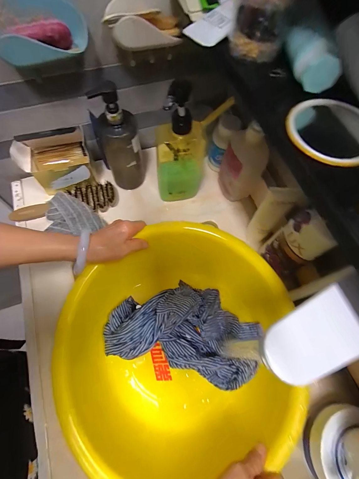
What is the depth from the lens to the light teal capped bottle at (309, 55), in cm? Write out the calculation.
Opposite edges: (298, 26), (320, 93)
Actual span parallel to the image plane ≈ 6.0 cm
Apparent span = √((320 − 298)² + (93 − 26)²) = 71 px
Focal length ≈ 240 px
Distance = focal length × actual span ÷ apparent span = 240 × 6.0 ÷ 71 = 20.3 cm
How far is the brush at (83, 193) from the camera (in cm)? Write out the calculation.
Opposite edges: (10, 213), (116, 201)
Actual span parallel to the image plane ≈ 22.0 cm
Apparent span = √((116 − 10)² + (213 − 201)²) = 107 px
Distance = focal length × actual span ÷ apparent span = 240 × 22.0 ÷ 107 = 49.3 cm
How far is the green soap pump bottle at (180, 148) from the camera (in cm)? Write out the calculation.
Opposite edges: (178, 79), (182, 200)
Actual span parallel to the image plane ≈ 21.8 cm
Apparent span = √((182 − 178)² + (200 − 79)²) = 121 px
Distance = focal length × actual span ÷ apparent span = 240 × 21.8 ÷ 121 = 43.2 cm
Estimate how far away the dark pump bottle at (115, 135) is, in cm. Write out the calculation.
Opposite edges: (100, 83), (135, 189)
Actual span parallel to the image plane ≈ 19.7 cm
Apparent span = √((135 − 100)² + (189 − 83)²) = 112 px
Distance = focal length × actual span ÷ apparent span = 240 × 19.7 ÷ 112 = 42.2 cm
